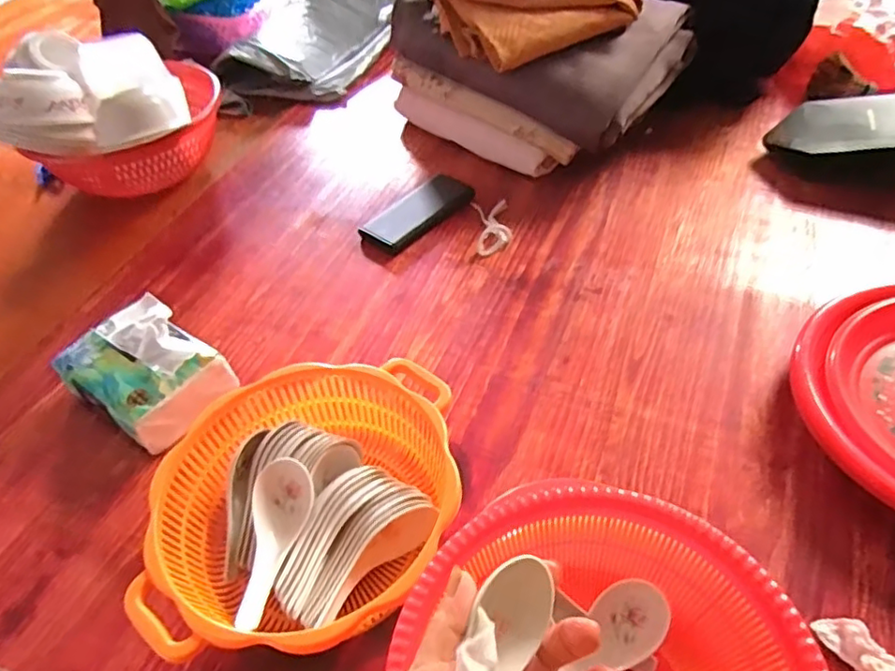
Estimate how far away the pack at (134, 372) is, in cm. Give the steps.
Opposite edges: (90, 328), (184, 433)
Physical size across the view ≈ 13.4 cm
Size in the image = √((184 - 90)² + (433 - 328)²) = 141 px
Focal length ≈ 610 px
Depth = focal length × physical size / size in the image = 610 × 13.4 / 141 = 58.0 cm
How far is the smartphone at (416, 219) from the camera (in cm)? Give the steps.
Opposite edges: (373, 243), (462, 182)
Physical size across the view ≈ 13.5 cm
Size in the image = √((462 - 373)² + (243 - 182)²) = 108 px
Depth = focal length × physical size / size in the image = 610 × 13.5 / 108 = 76.2 cm
